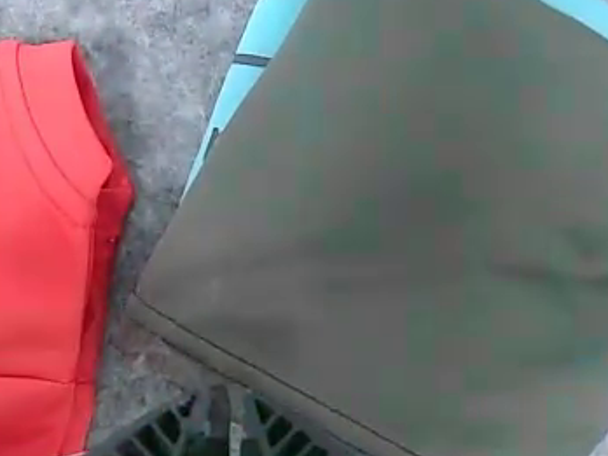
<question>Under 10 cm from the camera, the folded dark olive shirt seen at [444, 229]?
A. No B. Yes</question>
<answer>A.</answer>
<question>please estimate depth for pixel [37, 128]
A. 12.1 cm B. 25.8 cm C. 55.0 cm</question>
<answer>B.</answer>
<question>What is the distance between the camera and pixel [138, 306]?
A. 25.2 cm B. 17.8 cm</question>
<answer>A.</answer>
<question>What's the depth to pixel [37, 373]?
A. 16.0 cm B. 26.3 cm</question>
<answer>B.</answer>
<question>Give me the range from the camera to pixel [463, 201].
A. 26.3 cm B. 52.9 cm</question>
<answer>A.</answer>
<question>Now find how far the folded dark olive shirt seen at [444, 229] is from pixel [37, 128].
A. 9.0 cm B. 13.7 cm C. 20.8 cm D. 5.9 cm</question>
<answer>B.</answer>
